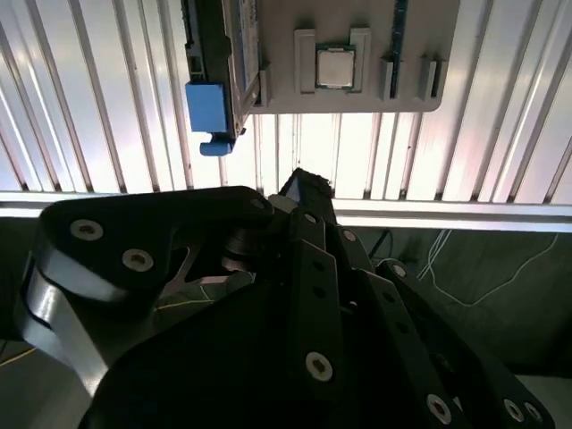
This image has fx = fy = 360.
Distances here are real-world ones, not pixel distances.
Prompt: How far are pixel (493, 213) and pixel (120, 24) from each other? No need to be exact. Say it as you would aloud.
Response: forty-three centimetres

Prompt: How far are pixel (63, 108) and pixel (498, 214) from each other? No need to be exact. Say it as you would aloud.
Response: forty-nine centimetres

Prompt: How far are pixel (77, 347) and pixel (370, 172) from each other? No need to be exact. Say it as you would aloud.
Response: thirty-five centimetres

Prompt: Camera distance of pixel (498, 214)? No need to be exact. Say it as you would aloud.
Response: forty centimetres

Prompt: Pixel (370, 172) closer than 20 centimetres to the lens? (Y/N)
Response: N

